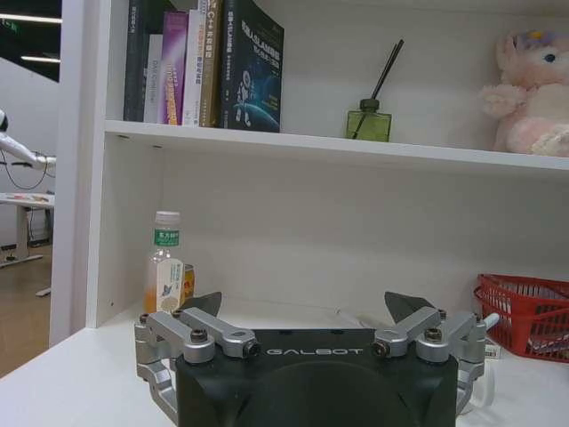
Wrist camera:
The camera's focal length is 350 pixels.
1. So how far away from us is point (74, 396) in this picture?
40 cm
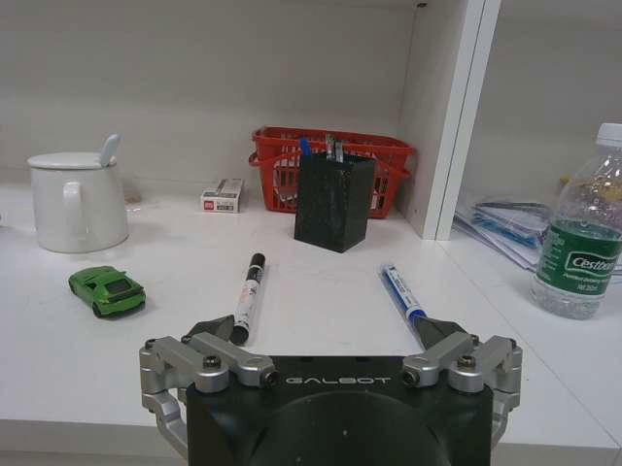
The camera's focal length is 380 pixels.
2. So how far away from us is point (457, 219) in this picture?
59 cm
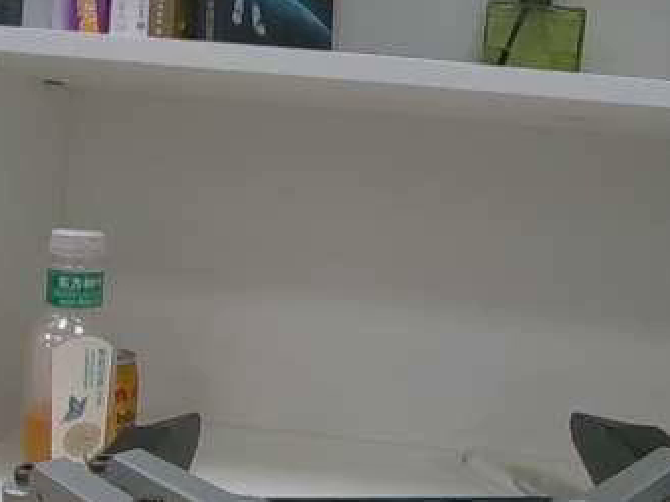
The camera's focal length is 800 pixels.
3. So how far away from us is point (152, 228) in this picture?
79 cm
